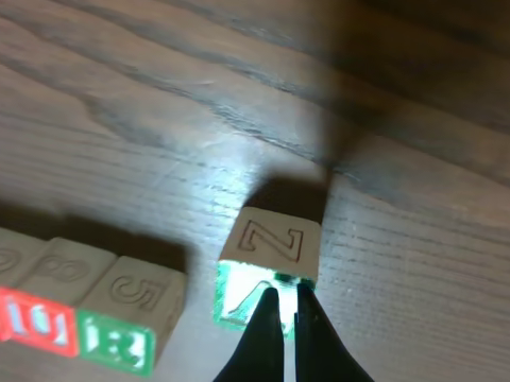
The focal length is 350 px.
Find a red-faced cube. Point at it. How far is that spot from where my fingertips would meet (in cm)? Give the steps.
Where the fingertips would meet: pixel (277, 316), depth ≈ 9.5 cm
Red-faced cube: pixel (39, 318), depth ≈ 12.9 cm
Ahead = object depth - fingertip depth = 12.9 - 9.5 = 3.4 cm
Right of the fingertips ≈ -9.0 cm
Down from the fingertips ≈ 1.4 cm
Total distance = √(ahead² + right² + down²) = √(3.4² + (-9.0)² + 1.4²) = 9.7 cm
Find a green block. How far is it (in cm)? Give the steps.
Location: (117, 343)
Opposite edges: (79, 333), (153, 354)
Size in pixels = √((153 - 79)² + (354 - 333)²) = 77 px
Real size ≈ 3.0 cm
Distance from the camera = focal length × real size / size in pixels = 350 × 3.0 / 77 = 13.6 cm
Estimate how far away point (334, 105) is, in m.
0.104
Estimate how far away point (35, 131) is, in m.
0.125
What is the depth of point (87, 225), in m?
0.143
